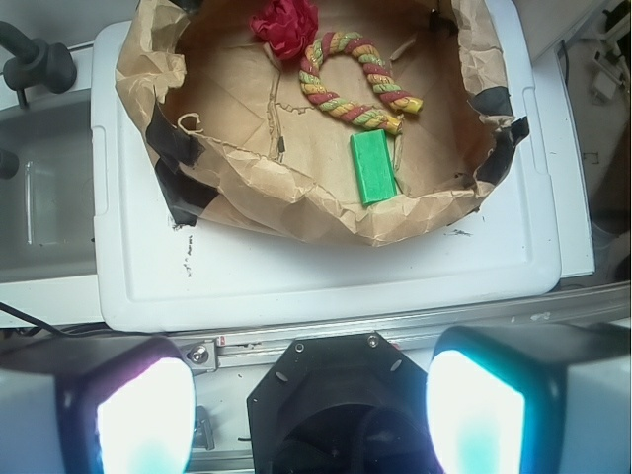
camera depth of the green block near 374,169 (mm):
271
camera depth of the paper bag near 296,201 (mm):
172
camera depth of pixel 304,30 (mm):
268
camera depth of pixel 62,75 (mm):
297
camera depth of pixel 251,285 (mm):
283
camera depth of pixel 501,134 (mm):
174
